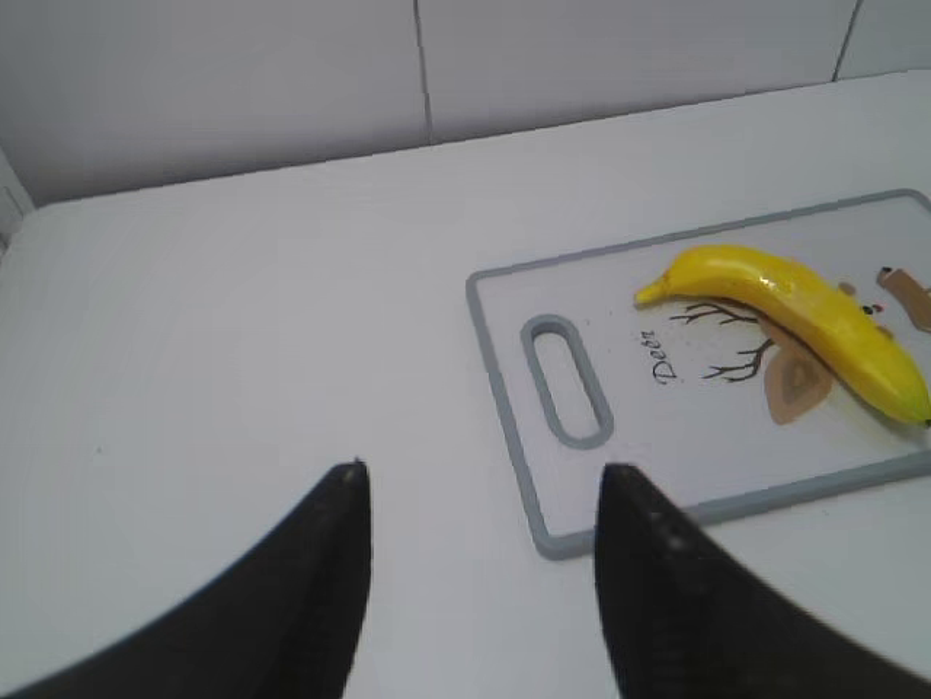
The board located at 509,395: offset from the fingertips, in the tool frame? 2.3 cm to the right, 13.2 cm down and 32.3 cm forward.
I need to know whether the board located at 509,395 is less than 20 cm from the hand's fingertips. No.
